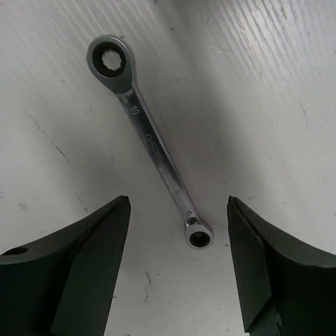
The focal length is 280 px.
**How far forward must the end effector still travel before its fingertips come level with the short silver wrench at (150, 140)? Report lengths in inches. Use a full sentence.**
The axial distance from the jaws to the short silver wrench at (150, 140) is 1.1 inches.

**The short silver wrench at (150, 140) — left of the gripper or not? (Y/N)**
Y.

